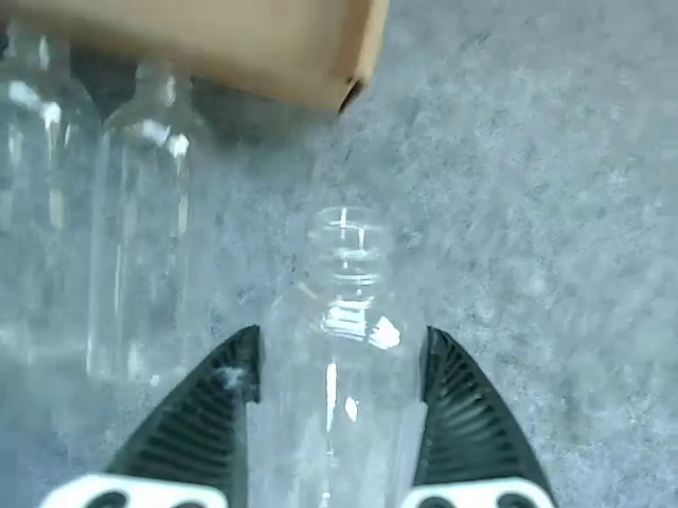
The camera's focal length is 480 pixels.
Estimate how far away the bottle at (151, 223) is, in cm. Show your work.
Actual size ≈ 4.5 cm
Edges: (95, 221), (213, 227)
Apparent size = √((213 - 95)² + (227 - 221)²) = 118 px
Distance from the camera = focal length · actual size / apparent size = 480 · 4.5 / 118 = 18.3 cm
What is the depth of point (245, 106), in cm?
19.7
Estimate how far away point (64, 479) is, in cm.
18.7
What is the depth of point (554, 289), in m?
0.22
